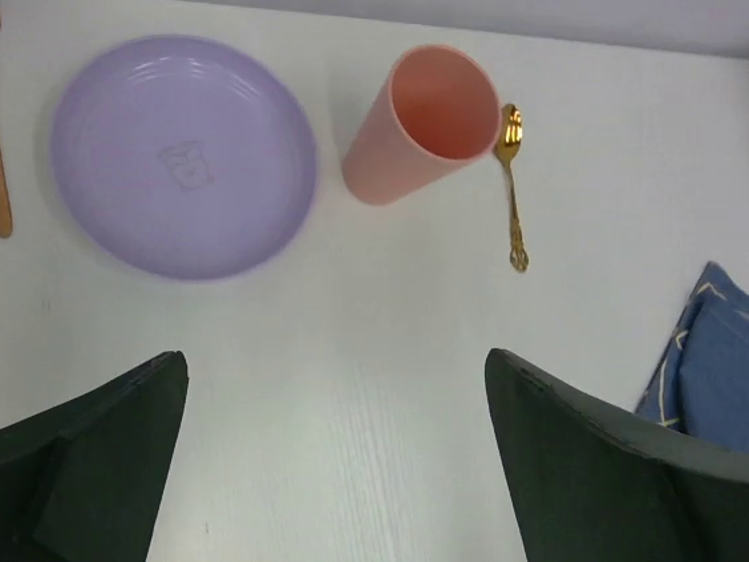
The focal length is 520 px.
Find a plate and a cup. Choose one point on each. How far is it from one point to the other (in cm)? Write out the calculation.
Plate: at (183, 148), depth ≈ 41.6 cm
Cup: at (434, 116), depth ≈ 41.2 cm
Difference in the image plane ≈ 20.3 cm
Depth difference = 41.6 - 41.2 = 0.4 cm
Straight-line distance = sqrt(difference in the image plane^2 + depth difference^2) = sqrt(20.3^2 + 0.4^2) = 20.3 cm
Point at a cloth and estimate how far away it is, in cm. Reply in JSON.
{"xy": [697, 393], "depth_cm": 54.5}
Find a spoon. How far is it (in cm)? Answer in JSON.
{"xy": [514, 129], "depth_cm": 52.3}
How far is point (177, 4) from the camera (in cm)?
43.7
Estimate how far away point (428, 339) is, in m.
0.46
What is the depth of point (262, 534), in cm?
38.2
